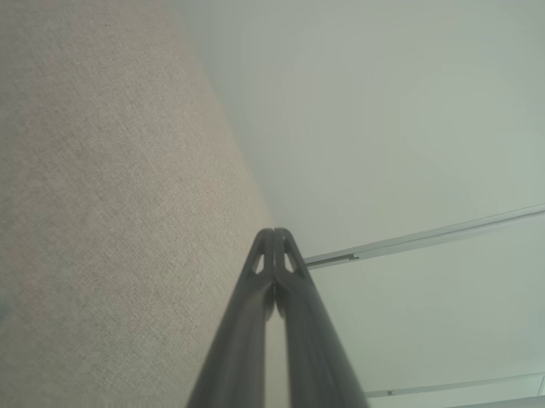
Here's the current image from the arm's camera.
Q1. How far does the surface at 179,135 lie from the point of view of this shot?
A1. 29.6cm

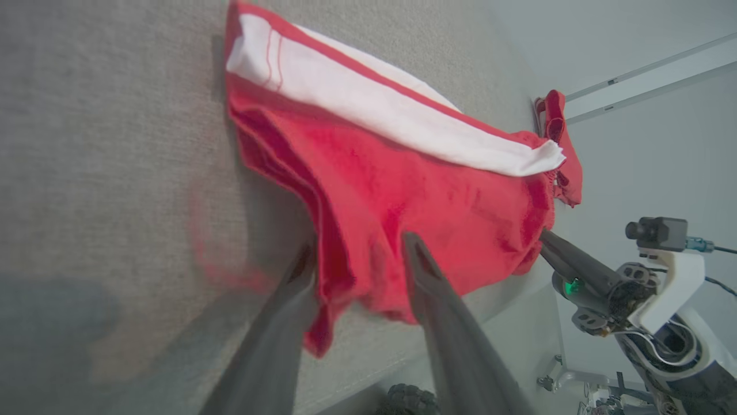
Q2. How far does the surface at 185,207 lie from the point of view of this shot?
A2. 10.8cm

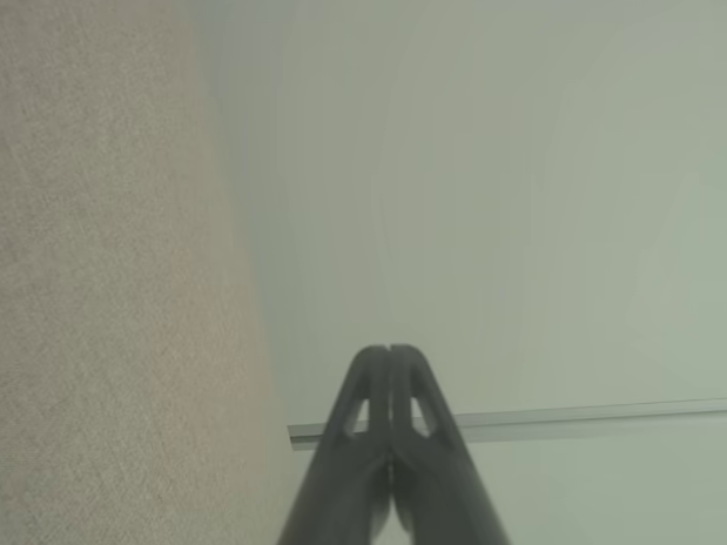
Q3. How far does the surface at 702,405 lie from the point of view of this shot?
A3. 89.4cm

